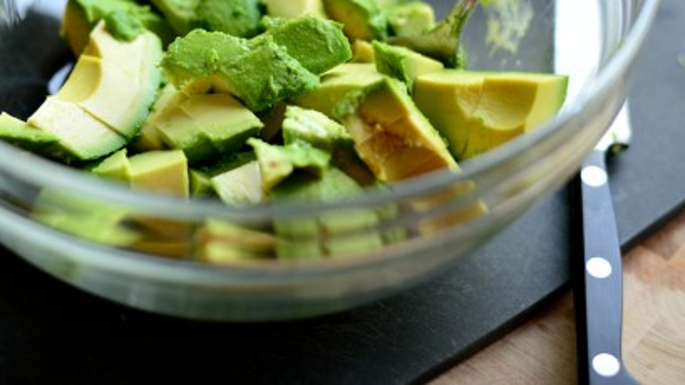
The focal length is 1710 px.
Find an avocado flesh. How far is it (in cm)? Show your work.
Location: (257, 61)
Edges: (163, 69), (349, 51)
Apparent size = √((349 - 163)² + (69 - 51)²) = 187 px
Physical size ≈ 5.7 cm
Depth = focal length · physical size / apparent size = 1710 · 5.7 / 187 = 52.1 cm
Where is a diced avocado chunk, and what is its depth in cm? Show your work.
Location: (488, 106)
Edges: (421, 109), (563, 99)
Apparent size = √((563 - 421)² + (109 - 99)²) = 142 px
Physical size ≈ 4.2 cm
Depth = focal length · physical size / apparent size = 1710 · 4.2 / 142 = 50.6 cm
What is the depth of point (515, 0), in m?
0.589
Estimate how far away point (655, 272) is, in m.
0.546
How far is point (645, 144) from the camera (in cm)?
57.8
